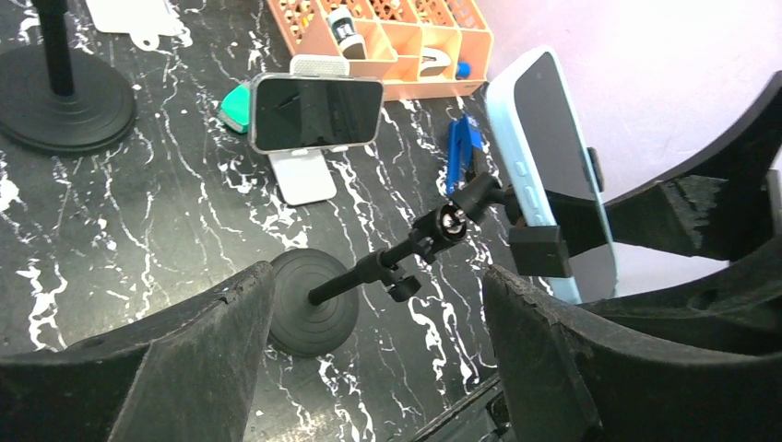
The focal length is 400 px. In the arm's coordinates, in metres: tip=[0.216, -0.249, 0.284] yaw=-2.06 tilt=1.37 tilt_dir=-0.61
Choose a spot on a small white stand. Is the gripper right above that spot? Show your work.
Small white stand: pixel (300, 168)
Spot straight below the gripper: (223, 357)
Gap right in the picture ≈ 0.047 m
Gap up in the picture ≈ 0.214 m
Picture right, in the arm's axes = (cos(yaw), sin(yaw)) = (cos(-2.06), sin(-2.06)) = (-0.470, -0.883)
Picture up, in the arm's axes = (-sin(yaw), cos(yaw)) = (0.883, -0.470)
Move = gap right × picture right + gap up × picture up = 0.047 × (-0.470, -0.883) + 0.214 × (0.883, -0.470) = (0.167, -0.142) m
Target = tip + move = (0.216, -0.249) + (0.167, -0.142) = (0.383, -0.391) m
Distance to move = √(0.167² + (-0.142)²) = 0.219 m
Lined up (within 0.02 m)? 0.219 ≥ 0.02, so no
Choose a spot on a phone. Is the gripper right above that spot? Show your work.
Phone: pixel (313, 112)
Spot straight below the gripper: (223, 357)
Gap right in the picture ≈ 0.028 m
Gap up in the picture ≈ 0.224 m
Picture right, in the arm's axes = (cos(yaw), sin(yaw)) = (cos(-2.06), sin(-2.06)) = (-0.470, -0.883)
Picture up, in the arm's axes = (-sin(yaw), cos(yaw)) = (0.883, -0.470)
Move = gap right × picture right + gap up × picture up = 0.028 × (-0.470, -0.883) + 0.224 × (0.883, -0.470) = (0.185, -0.130) m
Target = tip + move = (0.216, -0.249) + (0.185, -0.130) = (0.401, -0.379) m
Distance to move = √(0.185² + (-0.130)²) = 0.226 m
Lined up (within 0.02 m)? 0.226 ≥ 0.02, so no
